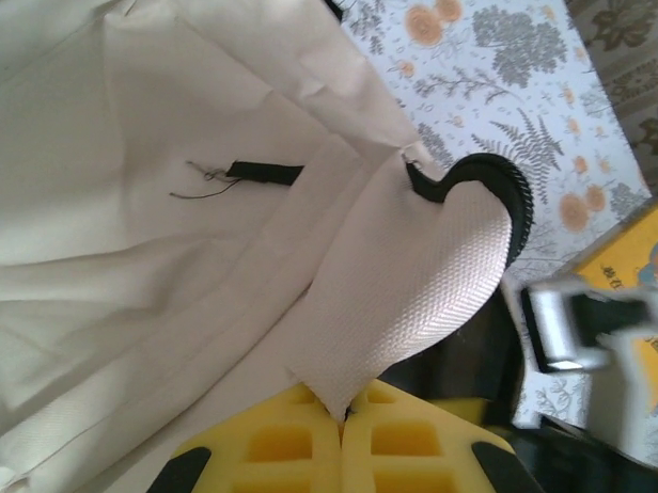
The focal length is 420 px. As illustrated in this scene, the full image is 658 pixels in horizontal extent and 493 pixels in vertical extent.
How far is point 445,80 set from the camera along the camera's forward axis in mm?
382

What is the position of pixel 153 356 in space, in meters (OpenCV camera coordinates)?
(-0.103, 0.065, 0.243)

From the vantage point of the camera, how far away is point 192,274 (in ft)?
0.868

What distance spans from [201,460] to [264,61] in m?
0.289

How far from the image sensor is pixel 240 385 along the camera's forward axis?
245mm

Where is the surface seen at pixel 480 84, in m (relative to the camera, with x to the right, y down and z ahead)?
(0.146, -0.156, 0.398)

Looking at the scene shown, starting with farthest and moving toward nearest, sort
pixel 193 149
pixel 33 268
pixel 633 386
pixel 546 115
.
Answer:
pixel 546 115
pixel 193 149
pixel 33 268
pixel 633 386

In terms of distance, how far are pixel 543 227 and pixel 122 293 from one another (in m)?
0.368

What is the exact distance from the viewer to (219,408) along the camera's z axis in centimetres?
24.2

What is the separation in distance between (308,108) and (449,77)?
16.3 centimetres

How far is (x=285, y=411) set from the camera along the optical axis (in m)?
0.075

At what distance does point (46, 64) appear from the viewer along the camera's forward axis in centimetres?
26.0

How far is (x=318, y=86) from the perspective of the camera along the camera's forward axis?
0.306 metres

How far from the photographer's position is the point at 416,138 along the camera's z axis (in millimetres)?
347

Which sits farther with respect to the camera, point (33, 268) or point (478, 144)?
point (478, 144)

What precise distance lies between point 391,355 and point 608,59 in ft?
1.950

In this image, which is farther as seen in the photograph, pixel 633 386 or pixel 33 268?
pixel 33 268

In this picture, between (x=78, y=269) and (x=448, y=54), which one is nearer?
(x=78, y=269)

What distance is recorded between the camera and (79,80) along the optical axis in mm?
264

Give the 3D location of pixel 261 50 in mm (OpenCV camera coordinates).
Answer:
(-49, -140, 297)

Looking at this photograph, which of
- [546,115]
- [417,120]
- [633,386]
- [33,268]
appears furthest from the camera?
[546,115]

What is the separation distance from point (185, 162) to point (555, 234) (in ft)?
1.141

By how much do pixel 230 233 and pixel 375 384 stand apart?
0.208 meters
